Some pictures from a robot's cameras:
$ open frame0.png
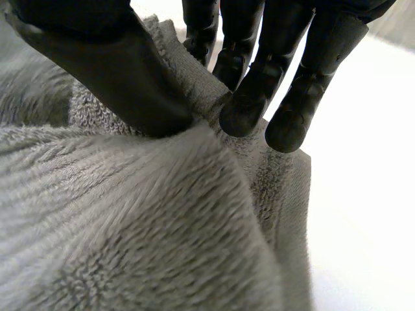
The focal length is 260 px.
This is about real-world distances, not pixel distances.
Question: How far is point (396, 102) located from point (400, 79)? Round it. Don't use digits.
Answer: Eleven centimetres.

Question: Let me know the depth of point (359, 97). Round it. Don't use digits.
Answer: Thirty-two centimetres.

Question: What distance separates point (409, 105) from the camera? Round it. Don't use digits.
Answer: Thirty-three centimetres.

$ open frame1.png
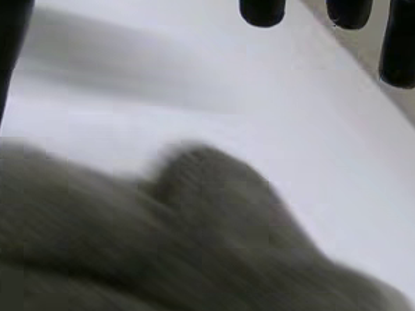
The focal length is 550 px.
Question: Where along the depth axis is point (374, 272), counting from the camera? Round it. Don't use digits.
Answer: Forty centimetres.

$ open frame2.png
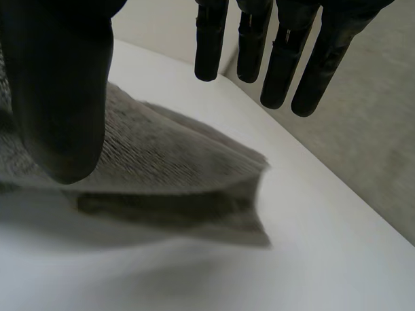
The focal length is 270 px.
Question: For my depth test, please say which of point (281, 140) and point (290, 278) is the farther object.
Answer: Point (281, 140).

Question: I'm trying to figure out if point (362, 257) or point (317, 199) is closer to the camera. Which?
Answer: Point (362, 257).

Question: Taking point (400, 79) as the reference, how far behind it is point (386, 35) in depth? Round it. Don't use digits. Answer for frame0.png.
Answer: Thirteen centimetres.

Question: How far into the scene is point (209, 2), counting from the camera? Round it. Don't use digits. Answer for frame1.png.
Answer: Sixty-seven centimetres.

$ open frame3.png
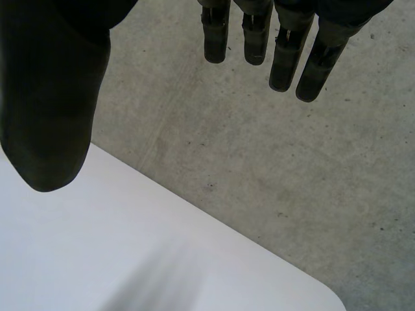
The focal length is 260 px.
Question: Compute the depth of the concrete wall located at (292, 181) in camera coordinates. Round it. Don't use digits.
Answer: Sixty-seven centimetres.

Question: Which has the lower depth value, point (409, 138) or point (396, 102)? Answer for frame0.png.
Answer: Point (409, 138).

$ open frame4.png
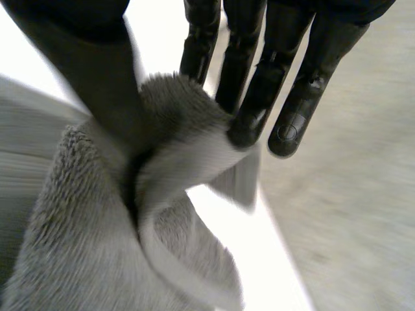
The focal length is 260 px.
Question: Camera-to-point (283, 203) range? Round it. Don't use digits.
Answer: Sixty-nine centimetres.

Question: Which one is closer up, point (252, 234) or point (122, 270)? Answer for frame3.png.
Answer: Point (122, 270).

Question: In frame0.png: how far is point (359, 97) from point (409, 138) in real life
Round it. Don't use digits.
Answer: Eight centimetres.

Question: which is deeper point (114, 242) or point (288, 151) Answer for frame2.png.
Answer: Point (288, 151).

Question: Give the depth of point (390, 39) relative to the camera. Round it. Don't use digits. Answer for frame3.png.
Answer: Fifty-nine centimetres.

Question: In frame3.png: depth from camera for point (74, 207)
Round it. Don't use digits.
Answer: Forty-seven centimetres.

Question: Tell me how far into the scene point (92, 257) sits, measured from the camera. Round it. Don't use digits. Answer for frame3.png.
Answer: Thirty-eight centimetres.

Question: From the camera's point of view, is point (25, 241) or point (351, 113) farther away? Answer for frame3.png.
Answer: Point (351, 113).

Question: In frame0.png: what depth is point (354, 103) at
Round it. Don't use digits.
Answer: Thirty centimetres.

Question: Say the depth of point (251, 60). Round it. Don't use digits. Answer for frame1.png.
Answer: Fifty-nine centimetres.

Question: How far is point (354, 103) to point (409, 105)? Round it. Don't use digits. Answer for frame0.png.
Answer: Nine centimetres.

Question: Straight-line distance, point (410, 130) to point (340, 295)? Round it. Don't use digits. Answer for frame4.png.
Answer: Forty-one centimetres.

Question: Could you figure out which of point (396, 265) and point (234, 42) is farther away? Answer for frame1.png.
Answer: Point (234, 42).

